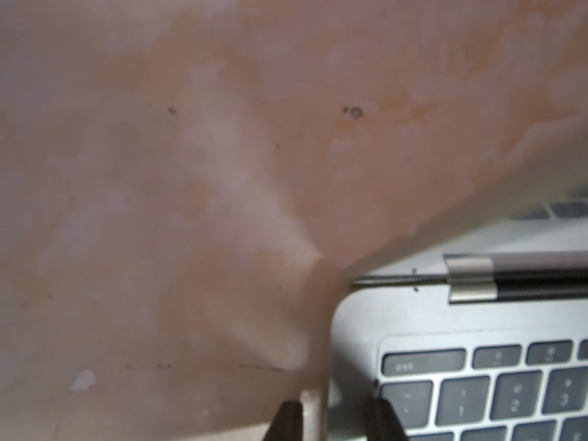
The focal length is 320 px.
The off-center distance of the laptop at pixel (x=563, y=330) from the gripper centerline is 7 centimetres to the right.
